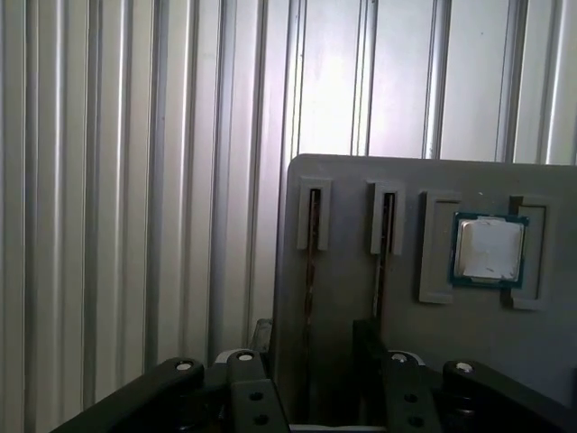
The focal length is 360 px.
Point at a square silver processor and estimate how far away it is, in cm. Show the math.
Position in the image: (489, 243)
Edge pixels: (456, 246), (521, 252)
Span in the image = sqrt((521 - 456)**2 + (252 - 246)**2) = 65 px
True span ~ 3.2 cm
Depth = focal length * true span / span in the image = 360 * 3.2 / 65 = 17.7 cm
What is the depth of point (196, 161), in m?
0.21
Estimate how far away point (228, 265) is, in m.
0.21
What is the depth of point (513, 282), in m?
0.18
